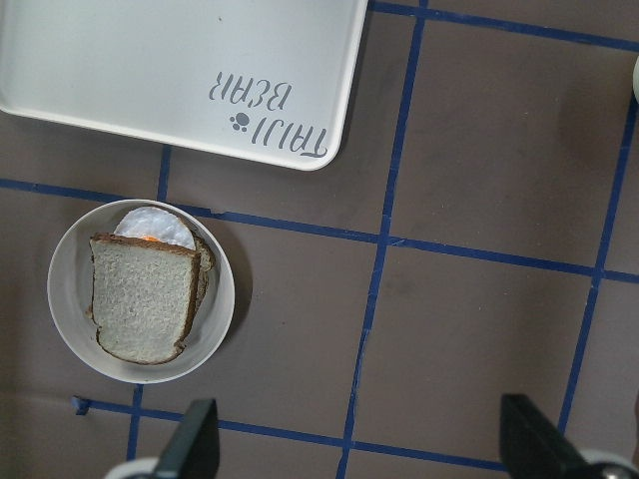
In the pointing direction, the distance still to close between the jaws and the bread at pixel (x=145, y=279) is 12.2 inches.
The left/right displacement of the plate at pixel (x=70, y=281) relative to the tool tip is 11.3 inches to the left.
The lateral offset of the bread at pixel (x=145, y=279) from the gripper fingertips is 7.6 inches to the left.
